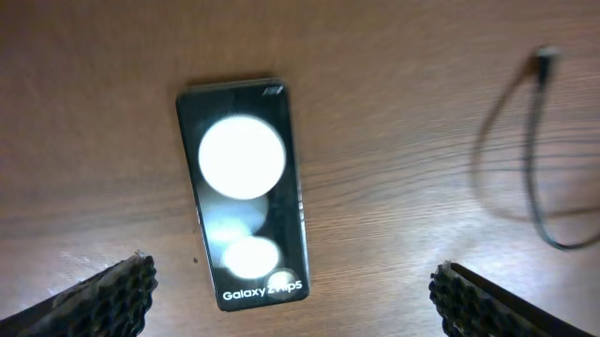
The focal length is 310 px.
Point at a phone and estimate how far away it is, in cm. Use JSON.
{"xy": [232, 113], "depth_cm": 20.2}
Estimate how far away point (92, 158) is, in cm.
20.3
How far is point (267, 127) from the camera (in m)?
0.206
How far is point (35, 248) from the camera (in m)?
0.212
